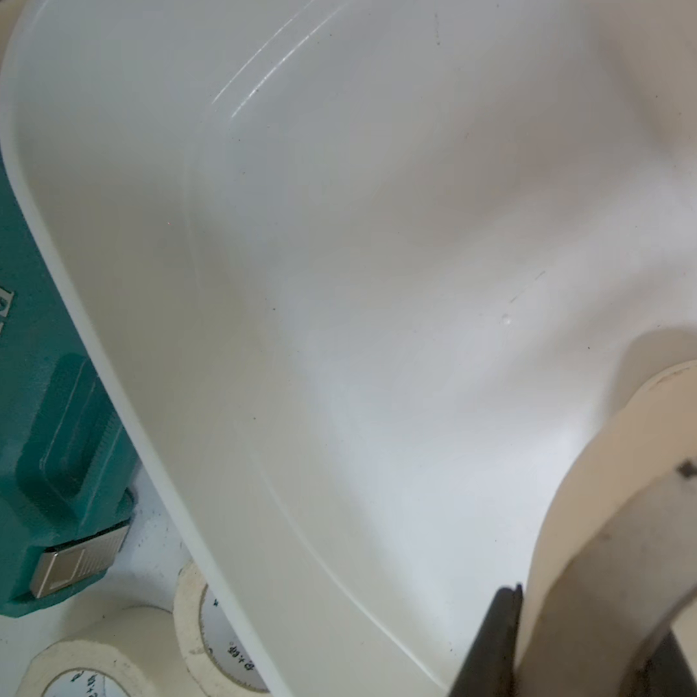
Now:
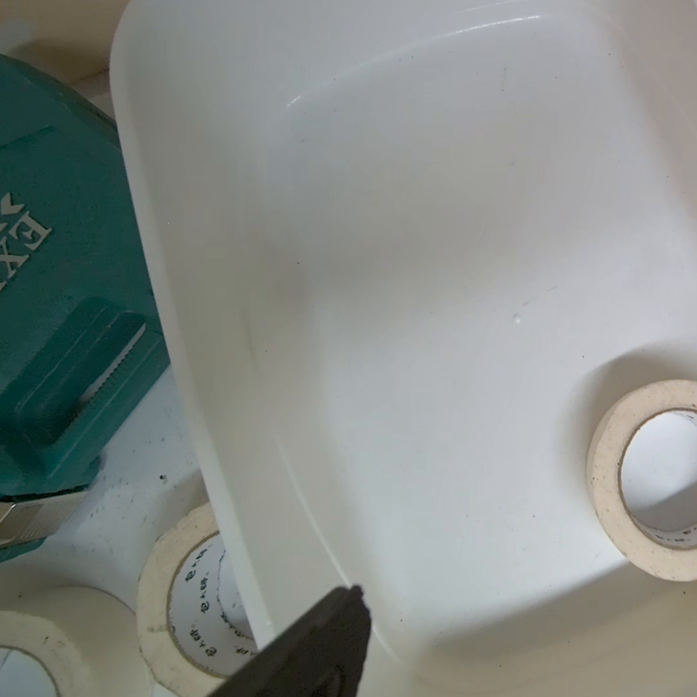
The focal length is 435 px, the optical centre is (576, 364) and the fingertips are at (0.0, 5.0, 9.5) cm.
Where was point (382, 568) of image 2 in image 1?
[421, 601]
